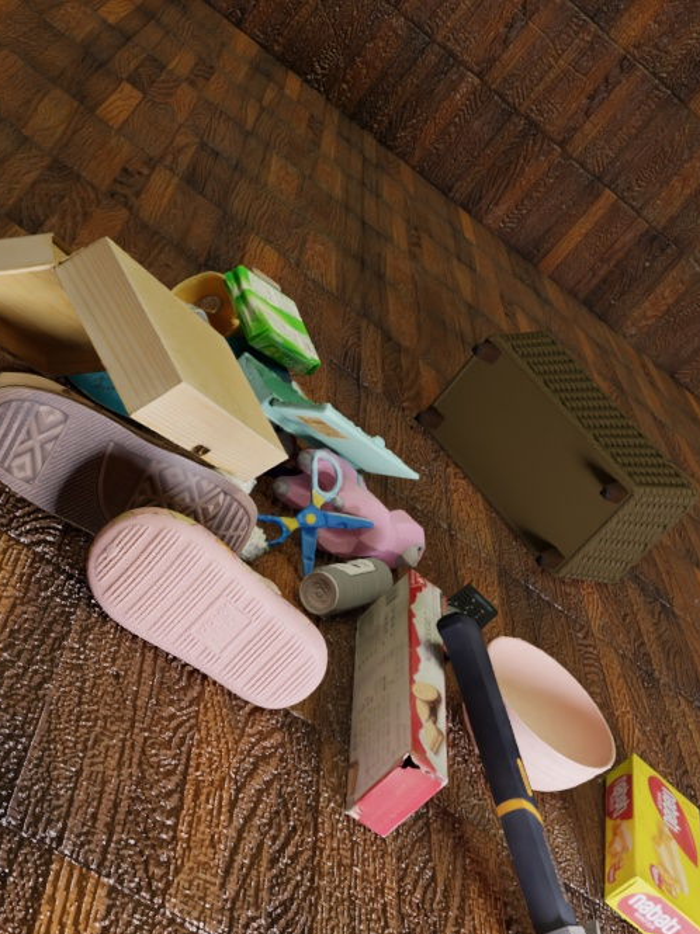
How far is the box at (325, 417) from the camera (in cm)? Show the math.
Edges: (238, 361), (417, 480)
Physical span across the line of sight ≈ 21.0 cm
Apparent span = √((417 - 238)² + (480 - 361)²) = 215 px
Focal length ≈ 1290 px
Distance = focal length · physical span / apparent span = 1290 · 21.0 / 215 = 126.0 cm
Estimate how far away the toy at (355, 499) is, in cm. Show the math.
Edges: (297, 460), (416, 566)
Physical span across the line of sight ≈ 15.6 cm
Apparent span = √((416 - 297)² + (566 - 460)²) = 159 px
Distance = focal length · physical span / apparent span = 1290 · 15.6 / 159 = 126.6 cm
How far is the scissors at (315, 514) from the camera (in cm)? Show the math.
Edges: (258, 520), (338, 461)
Physical span across the line of sight ≈ 9.1 cm
Apparent span = √((338 - 258)² + (520 - 461)²) = 99 px
Distance = focal length · physical span / apparent span = 1290 · 9.1 / 99 = 118.6 cm
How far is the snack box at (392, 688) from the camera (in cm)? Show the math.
Edges: (403, 575), (392, 831)
Physical span across the line of sight ≈ 20.9 cm
Apparent span = √((403 - 392)² + (831 - 575)²) = 256 px
Distance = focal length · physical span / apparent span = 1290 · 20.9 / 256 = 105.3 cm
